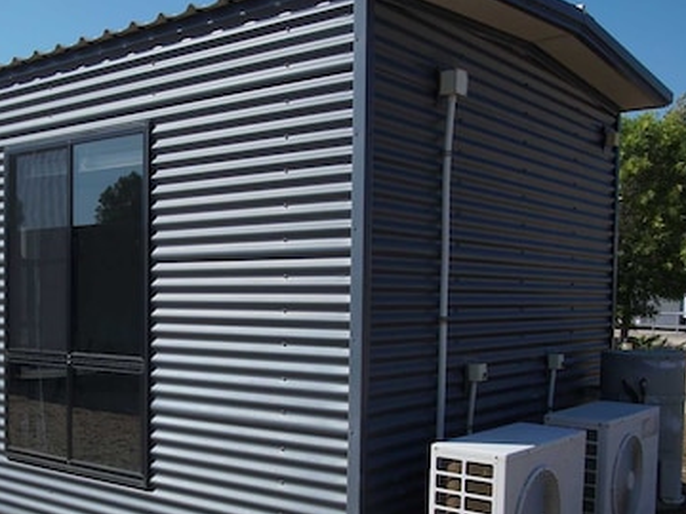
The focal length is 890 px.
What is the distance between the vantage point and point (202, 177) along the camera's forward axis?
4.37 meters

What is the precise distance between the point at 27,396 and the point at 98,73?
195cm

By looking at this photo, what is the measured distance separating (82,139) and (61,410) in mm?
1548

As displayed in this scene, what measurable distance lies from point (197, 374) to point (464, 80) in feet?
6.07

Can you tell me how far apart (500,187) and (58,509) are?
3.04 m

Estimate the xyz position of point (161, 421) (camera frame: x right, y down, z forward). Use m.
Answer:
(-0.93, 0.84, 4.43)

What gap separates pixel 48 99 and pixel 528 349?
10.3 feet

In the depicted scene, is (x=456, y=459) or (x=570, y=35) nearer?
(x=456, y=459)

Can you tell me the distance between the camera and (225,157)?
14.1ft

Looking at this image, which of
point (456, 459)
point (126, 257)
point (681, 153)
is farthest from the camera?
point (681, 153)

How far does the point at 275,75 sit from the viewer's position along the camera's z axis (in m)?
4.16

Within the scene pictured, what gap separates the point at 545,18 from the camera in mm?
4776

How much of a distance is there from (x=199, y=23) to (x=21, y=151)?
1.52 meters

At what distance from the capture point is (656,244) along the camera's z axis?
19813 millimetres

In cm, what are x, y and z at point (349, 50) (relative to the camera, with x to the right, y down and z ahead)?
(1, -87, 396)

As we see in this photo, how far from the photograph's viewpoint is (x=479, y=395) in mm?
4781

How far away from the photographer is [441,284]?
14.5 feet

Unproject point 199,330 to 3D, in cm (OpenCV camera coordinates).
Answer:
(-71, 36, 434)

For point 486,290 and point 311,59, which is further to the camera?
point 486,290

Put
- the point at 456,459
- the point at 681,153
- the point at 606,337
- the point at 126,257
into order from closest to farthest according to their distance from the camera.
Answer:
the point at 456,459 < the point at 126,257 < the point at 606,337 < the point at 681,153

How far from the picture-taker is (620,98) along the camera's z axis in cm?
649

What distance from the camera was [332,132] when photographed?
156 inches

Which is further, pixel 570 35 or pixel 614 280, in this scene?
pixel 614 280
